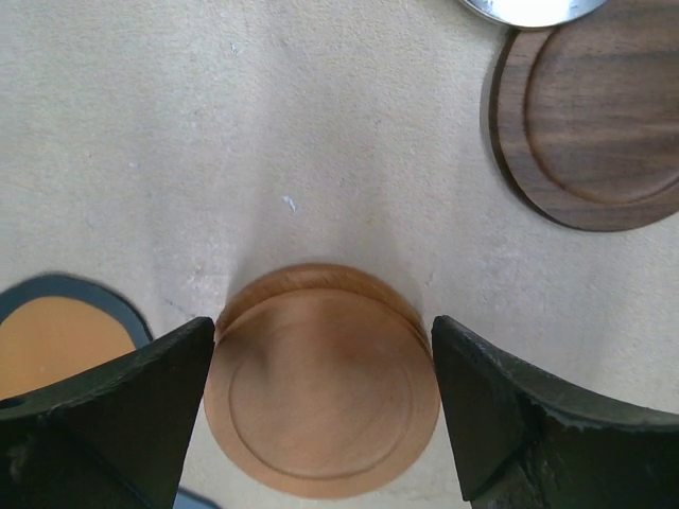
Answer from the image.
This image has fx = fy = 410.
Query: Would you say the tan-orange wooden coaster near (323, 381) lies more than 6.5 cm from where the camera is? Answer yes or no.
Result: Yes
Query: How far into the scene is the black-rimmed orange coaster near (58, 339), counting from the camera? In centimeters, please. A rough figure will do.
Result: Around 17 cm
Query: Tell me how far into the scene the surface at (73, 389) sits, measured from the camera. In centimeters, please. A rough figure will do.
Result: Around 8 cm
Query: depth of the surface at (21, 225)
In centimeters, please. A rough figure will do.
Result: Around 16 cm
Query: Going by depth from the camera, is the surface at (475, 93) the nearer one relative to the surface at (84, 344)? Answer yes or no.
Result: Yes
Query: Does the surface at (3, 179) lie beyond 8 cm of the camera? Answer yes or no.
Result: Yes
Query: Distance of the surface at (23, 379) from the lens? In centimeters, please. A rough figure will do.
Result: Around 17 cm
